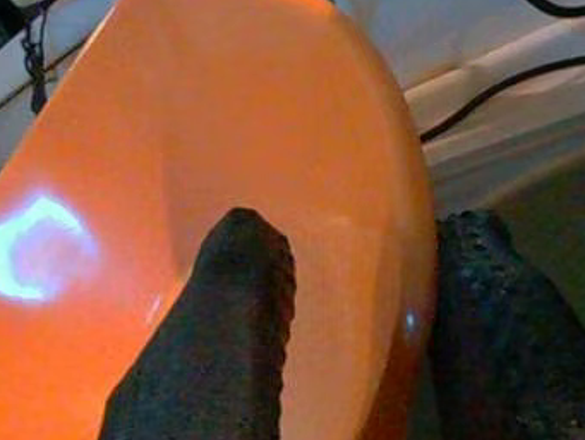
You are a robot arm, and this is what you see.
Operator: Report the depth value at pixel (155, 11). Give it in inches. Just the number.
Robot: 7.9
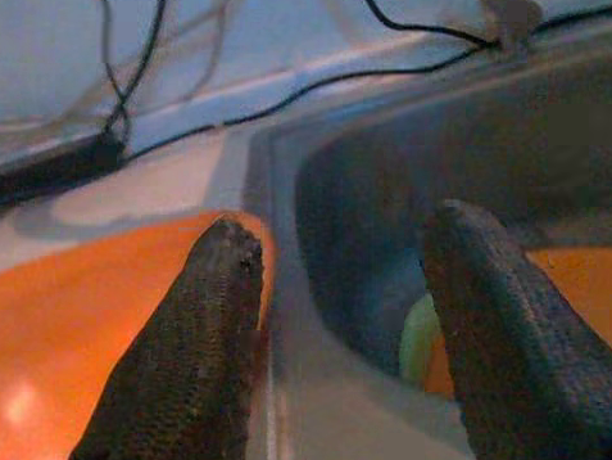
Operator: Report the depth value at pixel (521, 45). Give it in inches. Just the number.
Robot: 17.9
